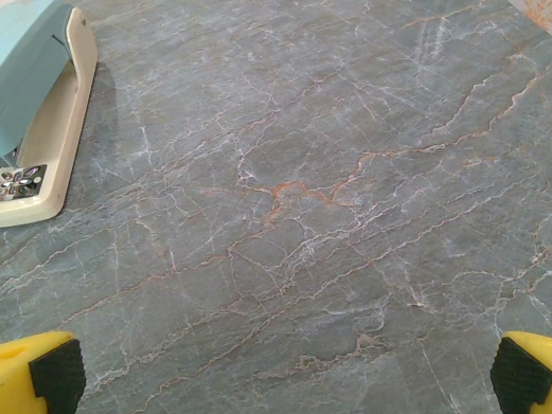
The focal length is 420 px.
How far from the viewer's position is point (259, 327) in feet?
0.539

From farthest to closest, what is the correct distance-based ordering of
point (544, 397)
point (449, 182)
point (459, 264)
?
1. point (449, 182)
2. point (459, 264)
3. point (544, 397)

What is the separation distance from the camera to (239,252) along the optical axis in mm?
186

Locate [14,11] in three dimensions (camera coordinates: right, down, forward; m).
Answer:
(-0.146, -0.110, 0.230)

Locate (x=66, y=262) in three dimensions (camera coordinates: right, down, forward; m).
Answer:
(-0.095, 0.025, 0.190)

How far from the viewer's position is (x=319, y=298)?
16.9 centimetres

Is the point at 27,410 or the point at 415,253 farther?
the point at 415,253

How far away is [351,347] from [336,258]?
1.51 inches

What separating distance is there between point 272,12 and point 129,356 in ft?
0.859

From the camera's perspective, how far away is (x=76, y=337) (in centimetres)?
16.8

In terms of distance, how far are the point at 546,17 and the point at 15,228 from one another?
41.7 centimetres

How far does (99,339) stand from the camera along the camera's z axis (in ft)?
0.547

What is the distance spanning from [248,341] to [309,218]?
62 mm

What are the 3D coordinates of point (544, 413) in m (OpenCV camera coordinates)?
(0.050, 0.038, 0.076)

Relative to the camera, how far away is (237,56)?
0.280 meters

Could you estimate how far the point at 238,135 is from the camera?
0.760ft

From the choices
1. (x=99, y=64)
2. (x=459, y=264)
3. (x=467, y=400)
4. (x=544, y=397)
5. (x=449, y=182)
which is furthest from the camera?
(x=99, y=64)

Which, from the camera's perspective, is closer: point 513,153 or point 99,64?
point 513,153

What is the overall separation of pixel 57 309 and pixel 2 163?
70mm

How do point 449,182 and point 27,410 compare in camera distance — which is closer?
point 27,410

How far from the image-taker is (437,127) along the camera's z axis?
0.223 m

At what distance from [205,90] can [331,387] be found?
0.188m

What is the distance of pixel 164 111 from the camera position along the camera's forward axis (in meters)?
0.250
